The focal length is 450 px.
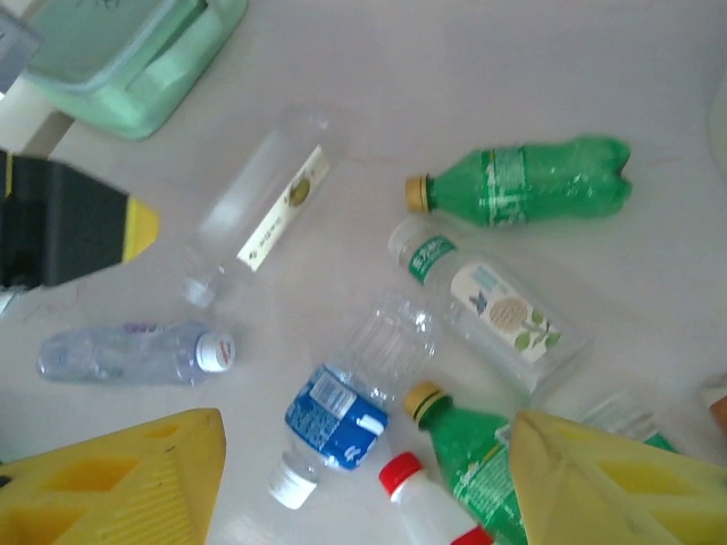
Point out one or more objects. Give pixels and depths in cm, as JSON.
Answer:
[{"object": "blue-labelled bottle", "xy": [341, 414], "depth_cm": 28.6}, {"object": "green bottle", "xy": [517, 193], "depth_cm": 31.9}]

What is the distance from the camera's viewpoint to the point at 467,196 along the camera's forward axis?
336 millimetres

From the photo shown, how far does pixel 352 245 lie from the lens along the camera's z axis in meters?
0.40

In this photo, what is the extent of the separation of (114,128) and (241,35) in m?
0.20

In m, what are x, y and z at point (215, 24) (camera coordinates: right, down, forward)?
(-0.176, -0.299, 0.533)

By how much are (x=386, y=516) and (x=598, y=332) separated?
198mm

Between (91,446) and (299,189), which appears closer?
(91,446)

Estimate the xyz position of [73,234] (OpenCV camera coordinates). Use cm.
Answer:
(-13.5, -1.8, 20.8)

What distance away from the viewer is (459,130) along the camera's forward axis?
41.7cm

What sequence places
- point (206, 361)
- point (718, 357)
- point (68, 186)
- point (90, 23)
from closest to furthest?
point (68, 186)
point (718, 357)
point (206, 361)
point (90, 23)

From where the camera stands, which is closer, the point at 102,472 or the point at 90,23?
the point at 102,472

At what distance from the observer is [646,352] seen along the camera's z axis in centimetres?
30.3

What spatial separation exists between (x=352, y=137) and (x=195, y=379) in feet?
0.89

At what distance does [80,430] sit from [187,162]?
0.973 feet

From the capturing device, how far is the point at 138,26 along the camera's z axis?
48.0 cm

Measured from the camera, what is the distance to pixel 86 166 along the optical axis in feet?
1.84

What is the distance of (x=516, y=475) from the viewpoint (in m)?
0.09

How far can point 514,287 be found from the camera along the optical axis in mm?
289
